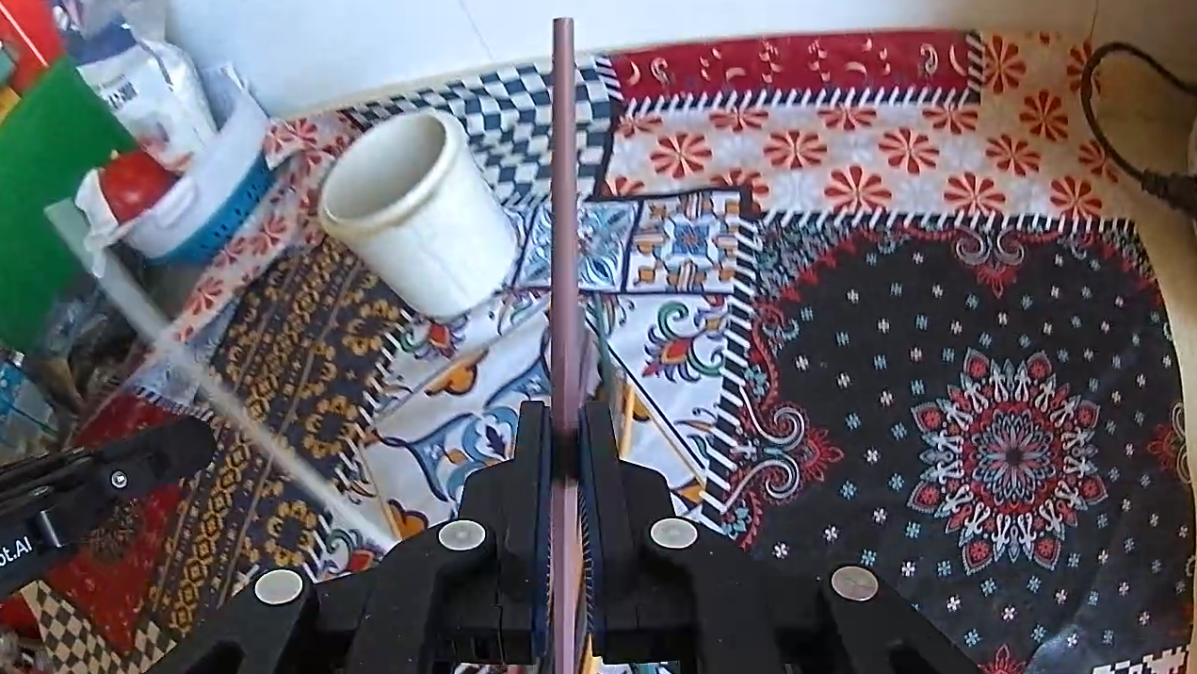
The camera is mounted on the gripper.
distance camera the white cup at column 421, row 196
Use inches. Just the number.
10.9

Compute the real length of the white cup at column 421, row 196. Use inches. Just the number.
4.8

check: width of the white cup at column 421, row 196 < 1.3 inches?
No.

